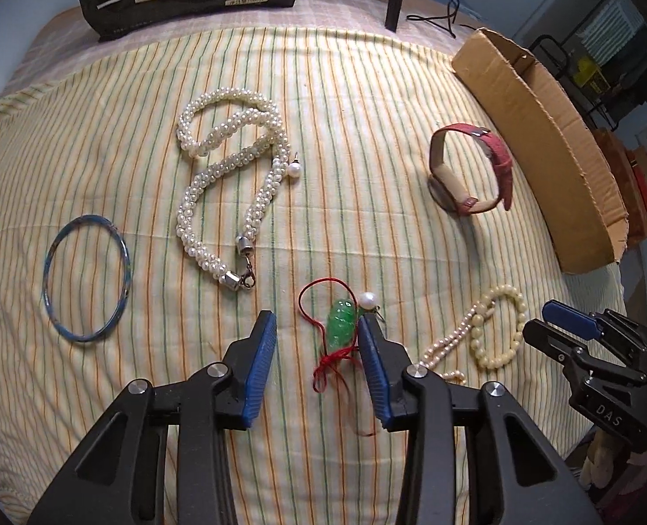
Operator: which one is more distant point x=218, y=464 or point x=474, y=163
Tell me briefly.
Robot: Point x=474, y=163, by depth.
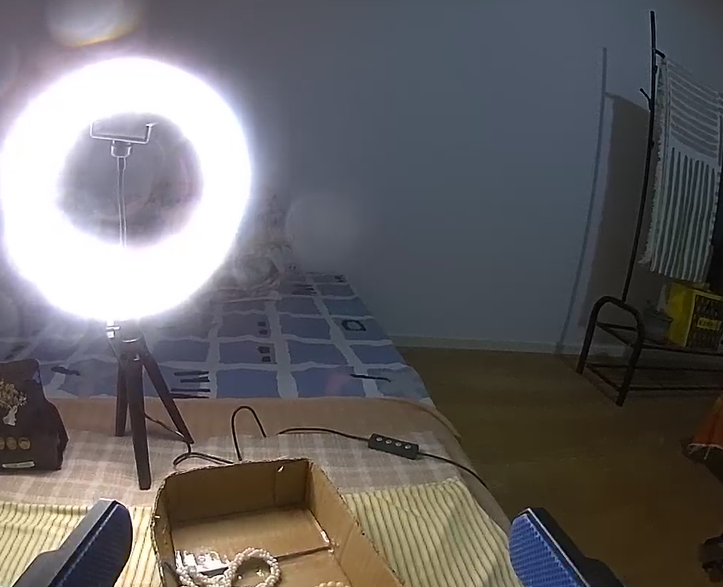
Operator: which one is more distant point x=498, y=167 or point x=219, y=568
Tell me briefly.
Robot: Point x=498, y=167, by depth.
